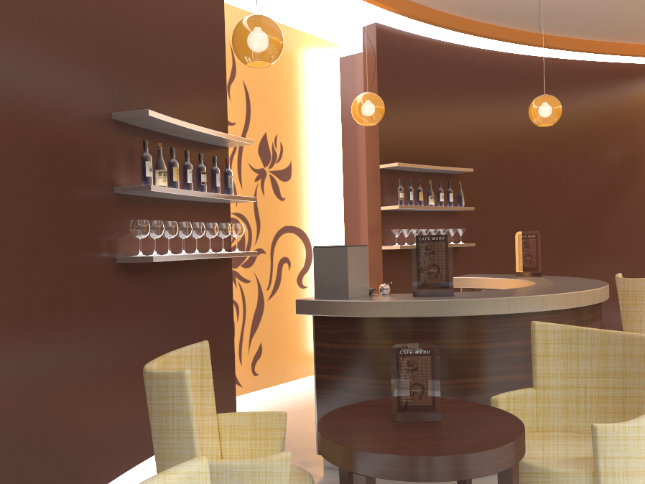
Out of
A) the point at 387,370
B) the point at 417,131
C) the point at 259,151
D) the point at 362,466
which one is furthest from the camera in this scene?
the point at 417,131

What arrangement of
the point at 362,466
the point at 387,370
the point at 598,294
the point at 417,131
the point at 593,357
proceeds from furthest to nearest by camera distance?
the point at 417,131, the point at 598,294, the point at 387,370, the point at 593,357, the point at 362,466

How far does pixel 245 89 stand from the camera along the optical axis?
6.34 metres

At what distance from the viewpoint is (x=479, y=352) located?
3847 mm

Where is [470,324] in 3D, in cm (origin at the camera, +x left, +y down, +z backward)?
(-90, 50, -384)

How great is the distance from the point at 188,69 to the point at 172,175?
0.93m

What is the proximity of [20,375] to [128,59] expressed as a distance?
2090 millimetres

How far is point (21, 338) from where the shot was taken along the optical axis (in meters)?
2.96

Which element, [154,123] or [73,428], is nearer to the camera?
[73,428]

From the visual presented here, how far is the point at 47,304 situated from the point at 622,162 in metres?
7.85

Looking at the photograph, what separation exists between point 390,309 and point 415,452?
155 cm

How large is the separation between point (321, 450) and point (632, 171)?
765cm

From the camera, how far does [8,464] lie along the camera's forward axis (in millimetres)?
2821

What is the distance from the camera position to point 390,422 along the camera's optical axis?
107 inches

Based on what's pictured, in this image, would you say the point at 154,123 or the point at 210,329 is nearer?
the point at 154,123

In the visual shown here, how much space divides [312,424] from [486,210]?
12.9 feet

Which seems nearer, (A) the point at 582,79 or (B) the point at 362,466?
(B) the point at 362,466

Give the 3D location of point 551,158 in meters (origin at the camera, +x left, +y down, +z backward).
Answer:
(-3.00, -1.09, -8.31)

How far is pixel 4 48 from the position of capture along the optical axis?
2.90 meters

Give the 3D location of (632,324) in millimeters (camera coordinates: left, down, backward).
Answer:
(-3383, 906, -6918)

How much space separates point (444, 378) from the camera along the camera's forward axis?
384 cm

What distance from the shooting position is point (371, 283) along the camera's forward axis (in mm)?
6926

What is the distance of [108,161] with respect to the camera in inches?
149
